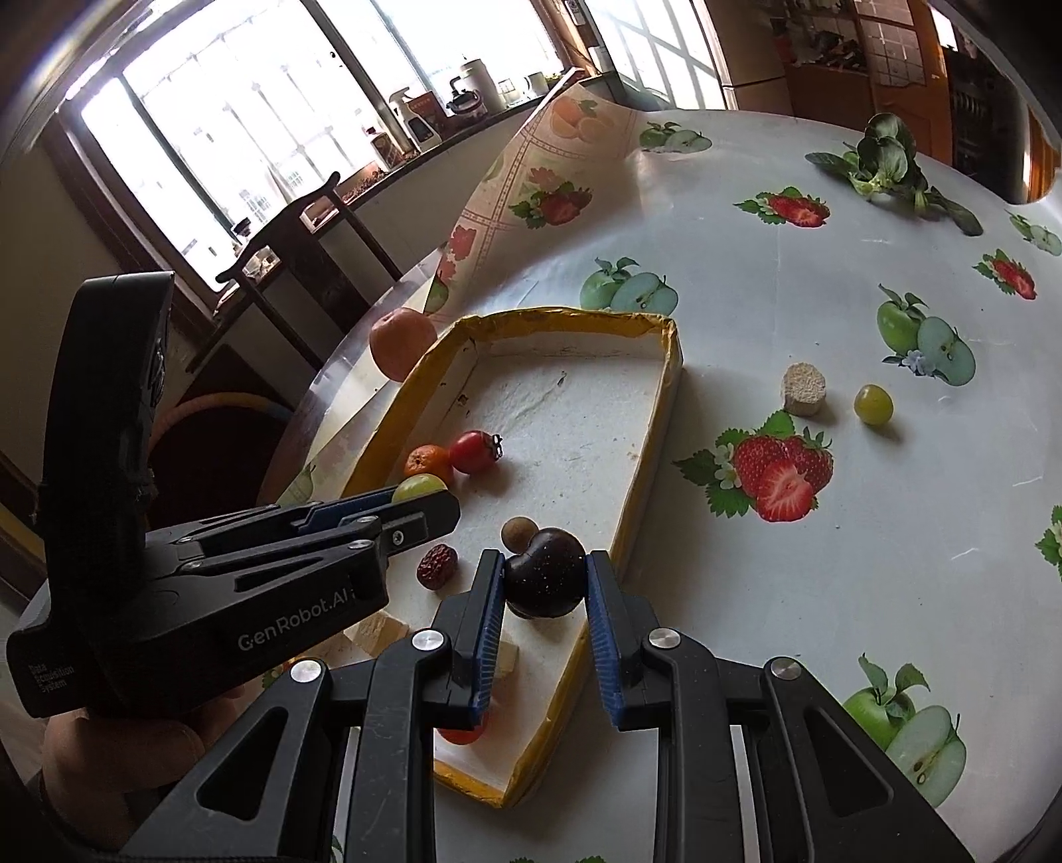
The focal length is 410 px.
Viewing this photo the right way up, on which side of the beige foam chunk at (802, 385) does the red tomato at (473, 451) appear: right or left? left
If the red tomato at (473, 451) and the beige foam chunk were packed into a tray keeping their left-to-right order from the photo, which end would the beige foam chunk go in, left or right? right
